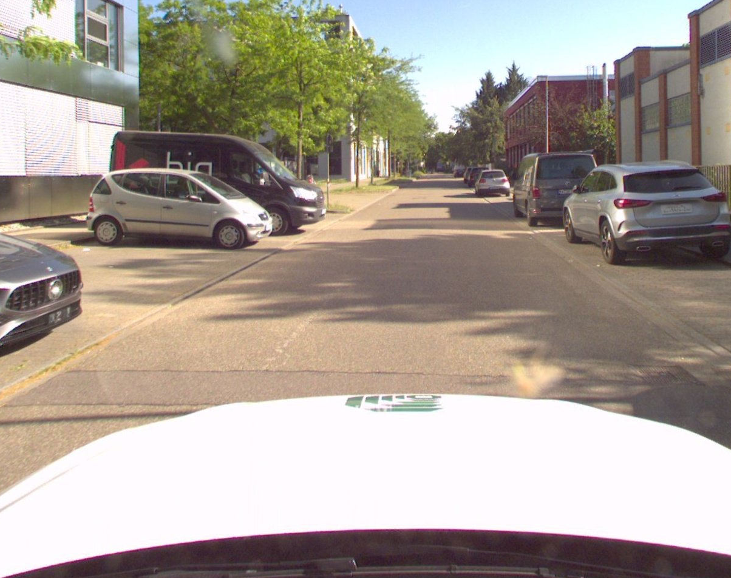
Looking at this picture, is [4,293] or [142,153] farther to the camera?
[142,153]

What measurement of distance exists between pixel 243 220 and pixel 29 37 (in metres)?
6.58

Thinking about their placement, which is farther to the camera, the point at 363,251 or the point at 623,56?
the point at 623,56

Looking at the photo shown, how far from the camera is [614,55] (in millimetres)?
24647

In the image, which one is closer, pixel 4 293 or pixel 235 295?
pixel 4 293

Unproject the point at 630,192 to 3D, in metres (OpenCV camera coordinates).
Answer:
(4.11, -1.47, 8.87)

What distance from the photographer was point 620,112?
83.5 feet

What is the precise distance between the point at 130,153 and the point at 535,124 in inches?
1387

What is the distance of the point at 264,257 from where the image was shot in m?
10.9

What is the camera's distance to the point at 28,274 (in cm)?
527

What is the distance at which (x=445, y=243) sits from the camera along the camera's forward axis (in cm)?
1195

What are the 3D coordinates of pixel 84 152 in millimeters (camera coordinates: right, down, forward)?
(-8237, -3971, 17176)

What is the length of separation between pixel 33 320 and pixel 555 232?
11.0 meters

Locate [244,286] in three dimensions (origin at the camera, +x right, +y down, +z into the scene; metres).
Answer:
(-1.61, -0.07, 8.12)

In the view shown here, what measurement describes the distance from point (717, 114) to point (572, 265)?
11202 mm

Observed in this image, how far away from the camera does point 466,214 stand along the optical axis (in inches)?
741

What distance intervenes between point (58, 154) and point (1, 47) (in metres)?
11.6

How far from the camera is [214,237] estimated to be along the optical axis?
12.2 meters

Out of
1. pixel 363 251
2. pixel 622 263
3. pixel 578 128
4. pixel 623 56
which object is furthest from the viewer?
pixel 578 128

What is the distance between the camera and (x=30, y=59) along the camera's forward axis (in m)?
5.69

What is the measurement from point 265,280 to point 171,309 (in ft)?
5.44

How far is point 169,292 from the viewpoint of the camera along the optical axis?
7.85m

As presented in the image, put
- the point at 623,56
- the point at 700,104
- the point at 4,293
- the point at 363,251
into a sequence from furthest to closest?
1. the point at 623,56
2. the point at 700,104
3. the point at 363,251
4. the point at 4,293
